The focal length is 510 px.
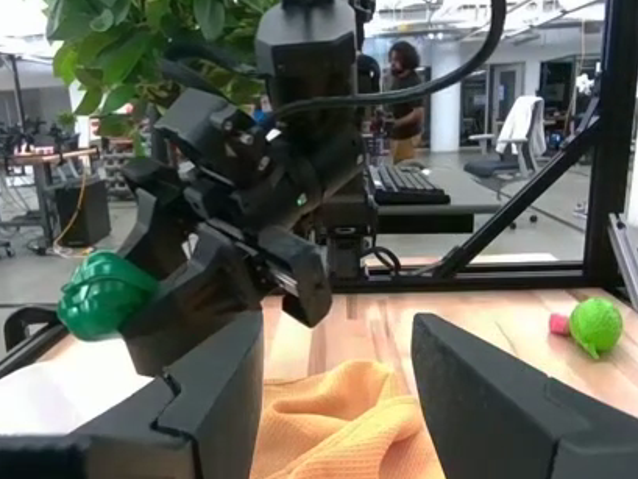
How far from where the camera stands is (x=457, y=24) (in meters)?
4.615

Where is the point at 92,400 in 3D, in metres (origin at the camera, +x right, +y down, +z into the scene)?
(-0.177, 0.126, 0.383)

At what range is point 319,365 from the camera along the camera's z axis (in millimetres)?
545

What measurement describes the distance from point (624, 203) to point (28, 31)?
212.70 inches

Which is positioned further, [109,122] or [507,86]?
[507,86]

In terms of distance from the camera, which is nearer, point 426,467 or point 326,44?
point 326,44

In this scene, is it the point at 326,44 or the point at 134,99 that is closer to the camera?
the point at 326,44

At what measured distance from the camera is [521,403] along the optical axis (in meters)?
0.067

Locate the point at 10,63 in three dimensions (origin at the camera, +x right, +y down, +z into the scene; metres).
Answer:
(-2.972, -1.695, 4.682)

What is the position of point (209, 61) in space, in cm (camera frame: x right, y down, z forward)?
(-8.5, -13.7, 38.6)

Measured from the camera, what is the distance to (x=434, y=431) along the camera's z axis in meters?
0.093

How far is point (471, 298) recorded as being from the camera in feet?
2.441

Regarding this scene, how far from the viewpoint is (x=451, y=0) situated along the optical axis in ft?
15.003

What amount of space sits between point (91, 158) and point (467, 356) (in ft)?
16.358

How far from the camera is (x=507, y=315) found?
2.218ft

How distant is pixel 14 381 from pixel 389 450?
29.0 centimetres

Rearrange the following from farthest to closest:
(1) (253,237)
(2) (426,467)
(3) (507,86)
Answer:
(3) (507,86) > (2) (426,467) > (1) (253,237)

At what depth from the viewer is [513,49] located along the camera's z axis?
4.595 metres

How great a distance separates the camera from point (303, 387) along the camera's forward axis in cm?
47.6

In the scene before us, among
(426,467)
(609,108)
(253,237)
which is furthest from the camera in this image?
(609,108)

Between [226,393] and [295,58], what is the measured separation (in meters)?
0.242

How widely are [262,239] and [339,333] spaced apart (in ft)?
1.256

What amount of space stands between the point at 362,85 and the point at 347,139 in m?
0.049
